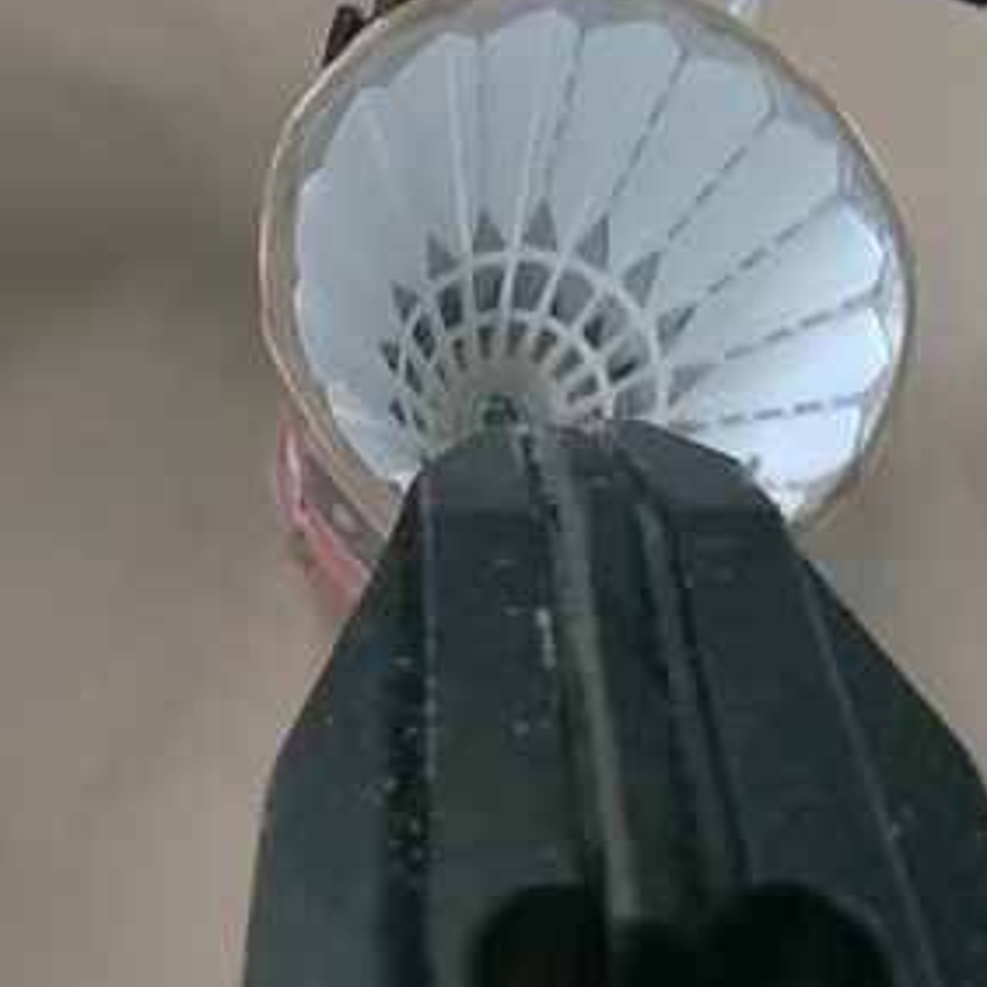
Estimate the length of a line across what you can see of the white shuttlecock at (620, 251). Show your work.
True size ≈ 7.3 cm
Endpoints: (263, 310), (895, 207)
Apparent size = √((895 − 263)² + (310 − 207)²) = 640 px
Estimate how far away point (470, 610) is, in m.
0.07
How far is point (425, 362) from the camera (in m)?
0.17
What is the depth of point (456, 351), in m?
0.18
